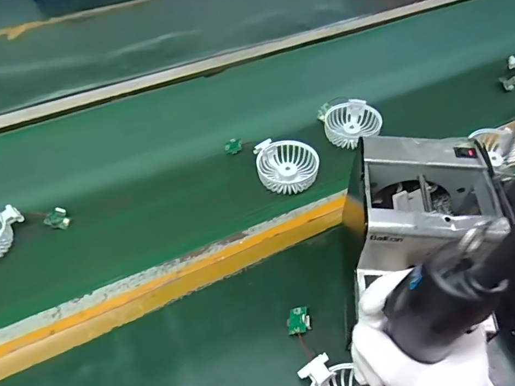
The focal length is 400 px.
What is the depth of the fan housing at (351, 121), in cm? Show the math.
Edges: (321, 120), (382, 120)
Physical size ≈ 9.9 cm
Apparent size = 382 − 321 = 61 px
Distance = focal length × physical size / apparent size = 400 × 9.9 / 61 = 64.9 cm
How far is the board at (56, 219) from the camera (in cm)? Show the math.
Edges: (43, 220), (70, 220)
Physical size ≈ 3.8 cm
Apparent size = 70 − 43 = 27 px
Distance = focal length × physical size / apparent size = 400 × 3.8 / 27 = 56.3 cm
